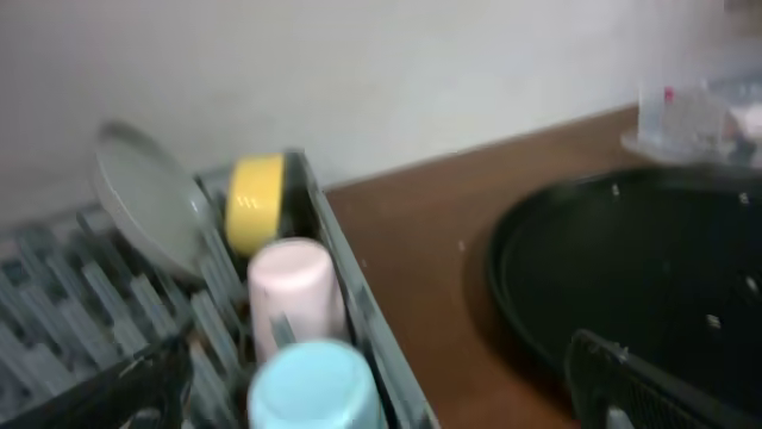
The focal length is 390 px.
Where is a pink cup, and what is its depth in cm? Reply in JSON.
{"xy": [294, 293], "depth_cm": 24.7}
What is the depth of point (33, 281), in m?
0.388
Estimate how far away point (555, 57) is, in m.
0.638
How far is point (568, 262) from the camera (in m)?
0.368
